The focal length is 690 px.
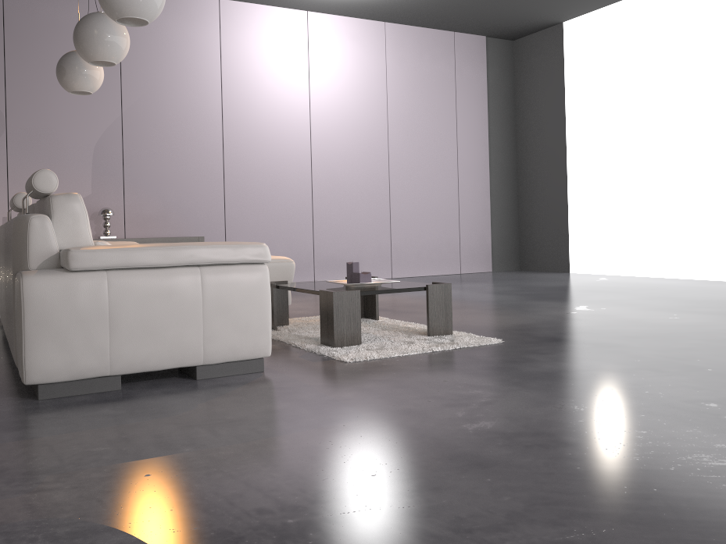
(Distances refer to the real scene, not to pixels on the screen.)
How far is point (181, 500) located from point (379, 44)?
23.4 feet

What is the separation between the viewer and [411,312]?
15.6ft

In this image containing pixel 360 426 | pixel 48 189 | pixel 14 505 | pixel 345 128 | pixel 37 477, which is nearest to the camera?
pixel 14 505

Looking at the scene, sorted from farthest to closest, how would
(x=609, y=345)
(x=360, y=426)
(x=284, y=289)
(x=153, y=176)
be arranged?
(x=153, y=176) > (x=284, y=289) > (x=609, y=345) > (x=360, y=426)

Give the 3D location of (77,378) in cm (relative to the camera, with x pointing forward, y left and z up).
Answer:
(249, 102, -38)

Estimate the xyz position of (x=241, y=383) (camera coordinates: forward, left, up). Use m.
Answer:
(2.65, 0.46, -0.42)

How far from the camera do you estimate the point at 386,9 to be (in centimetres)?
747

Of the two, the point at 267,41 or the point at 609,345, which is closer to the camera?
the point at 609,345

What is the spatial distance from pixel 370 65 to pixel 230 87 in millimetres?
1738

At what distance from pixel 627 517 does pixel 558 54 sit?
7770 millimetres

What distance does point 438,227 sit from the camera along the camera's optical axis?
840cm

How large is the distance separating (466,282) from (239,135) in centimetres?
281

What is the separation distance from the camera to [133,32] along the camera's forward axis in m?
6.54

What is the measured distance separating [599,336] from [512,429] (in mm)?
1764

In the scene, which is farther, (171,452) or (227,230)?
(227,230)

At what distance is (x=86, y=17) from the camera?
3.73 metres

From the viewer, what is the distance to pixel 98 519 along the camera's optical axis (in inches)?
55.9

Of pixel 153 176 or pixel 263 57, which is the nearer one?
pixel 153 176

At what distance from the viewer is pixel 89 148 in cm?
640

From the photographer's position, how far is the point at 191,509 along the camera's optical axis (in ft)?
4.80

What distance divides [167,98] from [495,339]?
182 inches

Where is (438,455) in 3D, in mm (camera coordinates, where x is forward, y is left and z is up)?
(1773, -188, -460)

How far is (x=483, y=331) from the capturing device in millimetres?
3836
